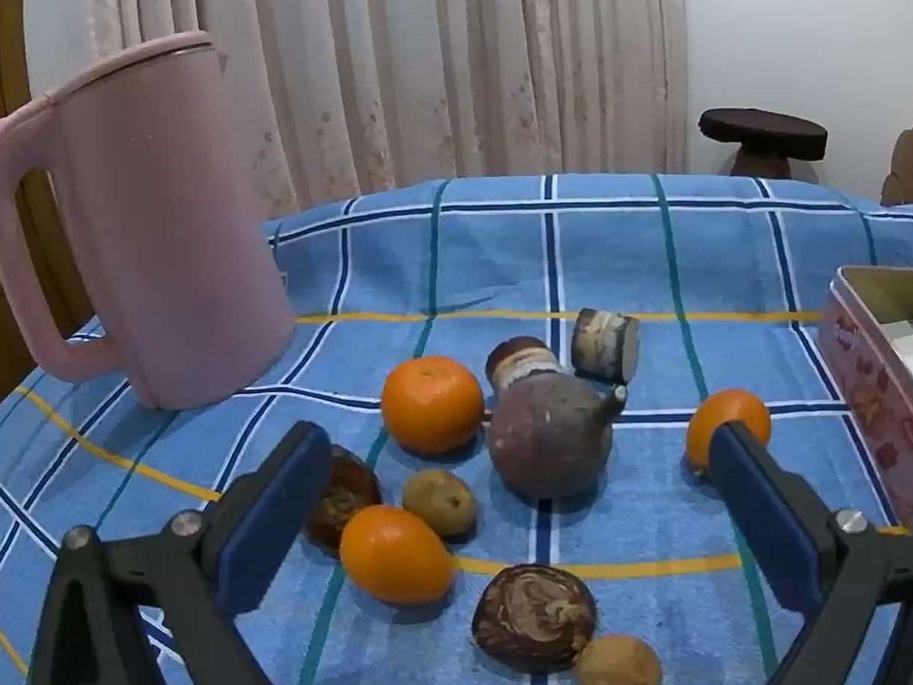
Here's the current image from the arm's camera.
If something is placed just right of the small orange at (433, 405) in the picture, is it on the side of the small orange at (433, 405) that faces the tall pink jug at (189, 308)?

No

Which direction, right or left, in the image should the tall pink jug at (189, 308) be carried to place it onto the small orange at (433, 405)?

Right

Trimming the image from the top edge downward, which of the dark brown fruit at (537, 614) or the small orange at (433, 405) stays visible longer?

The dark brown fruit

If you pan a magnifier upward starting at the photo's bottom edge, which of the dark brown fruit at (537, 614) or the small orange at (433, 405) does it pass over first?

The dark brown fruit

